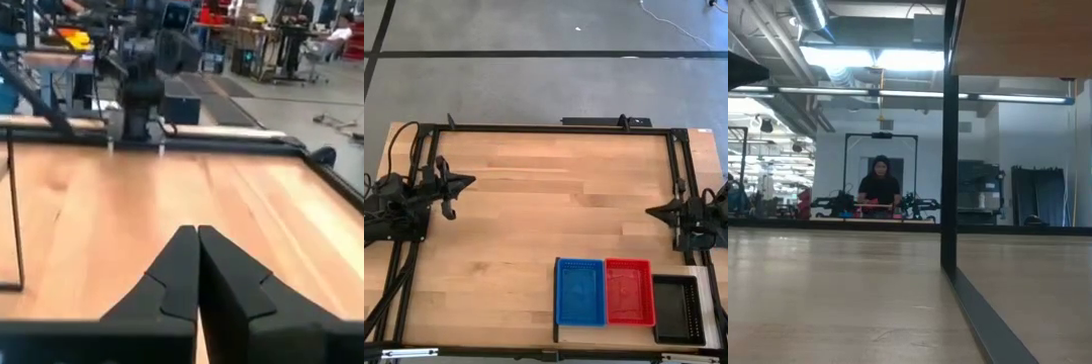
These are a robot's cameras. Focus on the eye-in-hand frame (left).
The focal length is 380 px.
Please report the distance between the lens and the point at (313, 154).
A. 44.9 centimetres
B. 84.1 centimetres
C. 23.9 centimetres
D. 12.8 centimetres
B
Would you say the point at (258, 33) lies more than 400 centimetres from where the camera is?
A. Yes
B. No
A
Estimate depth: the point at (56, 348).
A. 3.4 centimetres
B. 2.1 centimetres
A
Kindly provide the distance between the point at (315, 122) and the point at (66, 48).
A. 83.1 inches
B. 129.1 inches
B
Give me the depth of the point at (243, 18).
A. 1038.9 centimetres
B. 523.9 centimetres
B
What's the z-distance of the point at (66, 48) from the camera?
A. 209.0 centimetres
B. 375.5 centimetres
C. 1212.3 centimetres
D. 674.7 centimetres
A
